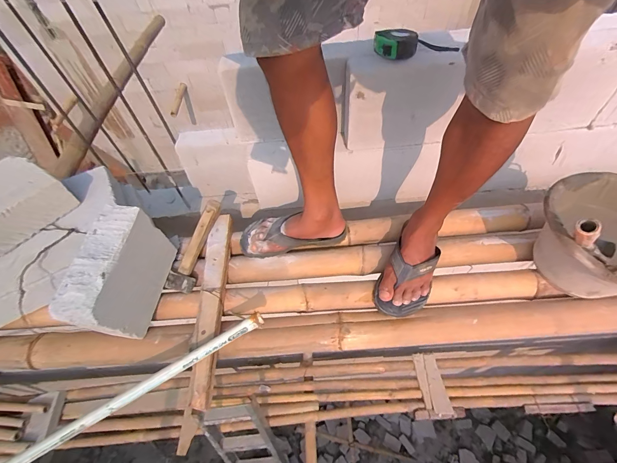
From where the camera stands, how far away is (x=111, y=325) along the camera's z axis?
1.753 ft

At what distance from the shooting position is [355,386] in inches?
77.18

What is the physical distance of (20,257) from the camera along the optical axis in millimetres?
584

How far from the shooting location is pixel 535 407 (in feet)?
5.892

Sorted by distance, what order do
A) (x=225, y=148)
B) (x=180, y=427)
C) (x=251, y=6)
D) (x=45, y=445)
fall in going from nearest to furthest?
(x=251, y=6), (x=45, y=445), (x=225, y=148), (x=180, y=427)

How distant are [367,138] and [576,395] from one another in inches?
85.36

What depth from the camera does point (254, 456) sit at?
215.2cm

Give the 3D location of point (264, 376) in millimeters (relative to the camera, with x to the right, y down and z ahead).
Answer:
(-290, 956, 1991)

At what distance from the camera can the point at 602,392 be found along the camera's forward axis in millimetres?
1865

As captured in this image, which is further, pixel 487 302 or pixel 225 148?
pixel 225 148

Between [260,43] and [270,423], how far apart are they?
6.721 feet

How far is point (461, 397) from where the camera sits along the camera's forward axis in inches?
73.88

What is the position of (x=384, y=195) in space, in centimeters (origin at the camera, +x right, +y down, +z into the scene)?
(23.3, -11.1, 92.3)

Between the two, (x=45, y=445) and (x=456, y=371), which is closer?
(x=45, y=445)

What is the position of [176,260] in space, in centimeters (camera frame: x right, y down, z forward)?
(-31.8, 7.1, 73.1)

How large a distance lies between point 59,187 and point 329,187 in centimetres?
55.4

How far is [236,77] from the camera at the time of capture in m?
0.686

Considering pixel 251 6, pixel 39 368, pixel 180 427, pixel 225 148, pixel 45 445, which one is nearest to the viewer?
pixel 251 6

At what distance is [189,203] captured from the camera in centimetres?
96.2

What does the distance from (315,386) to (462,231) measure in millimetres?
1622

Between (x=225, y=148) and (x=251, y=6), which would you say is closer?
(x=251, y=6)

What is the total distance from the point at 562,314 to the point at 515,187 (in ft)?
1.537

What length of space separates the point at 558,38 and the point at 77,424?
0.840 meters
